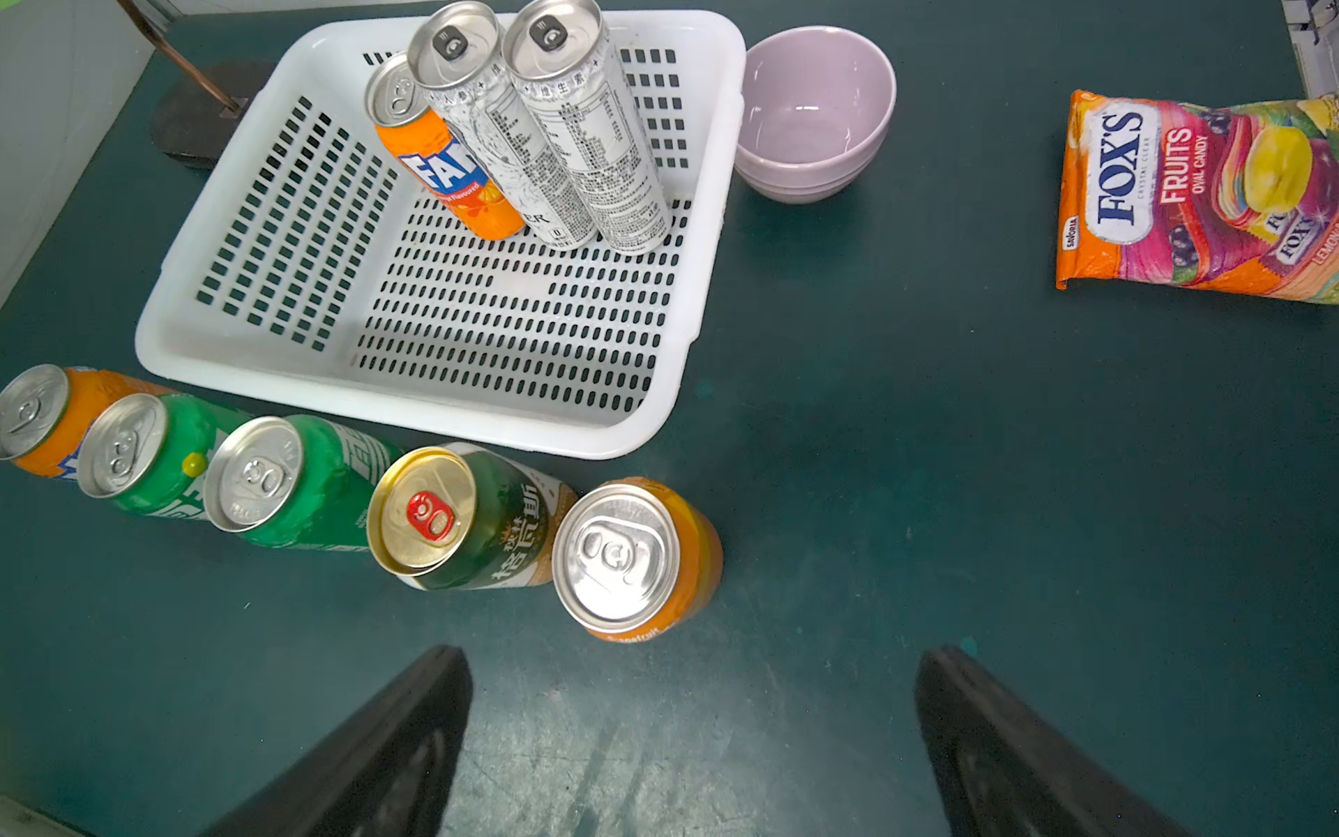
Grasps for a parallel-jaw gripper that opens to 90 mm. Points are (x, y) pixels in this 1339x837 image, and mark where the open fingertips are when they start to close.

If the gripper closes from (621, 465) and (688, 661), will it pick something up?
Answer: Yes

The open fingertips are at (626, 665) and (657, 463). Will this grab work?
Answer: Yes

